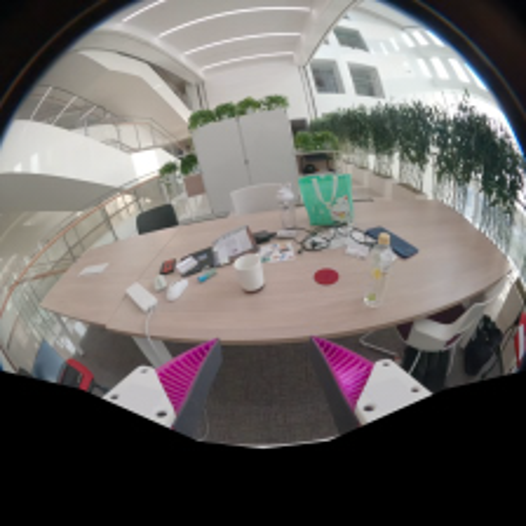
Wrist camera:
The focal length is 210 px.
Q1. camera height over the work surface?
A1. about 0.46m

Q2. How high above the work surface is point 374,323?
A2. about 0.00m

